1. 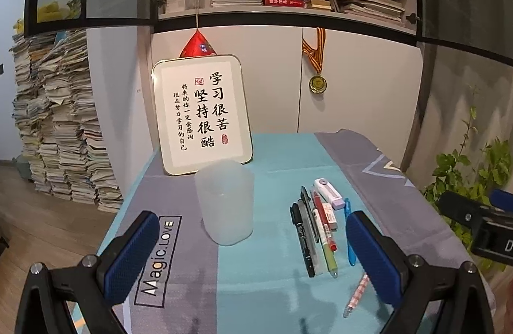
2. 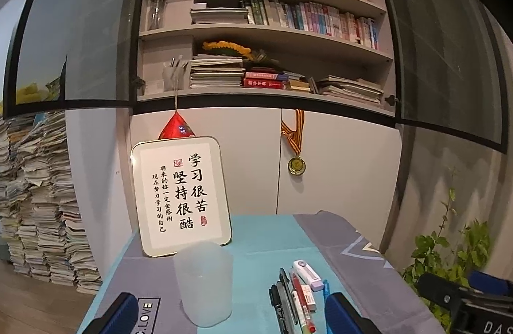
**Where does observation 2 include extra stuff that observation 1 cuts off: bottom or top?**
top

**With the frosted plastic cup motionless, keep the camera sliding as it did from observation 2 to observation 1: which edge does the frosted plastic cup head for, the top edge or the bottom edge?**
the top edge

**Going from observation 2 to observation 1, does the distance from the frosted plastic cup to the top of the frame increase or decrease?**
decrease

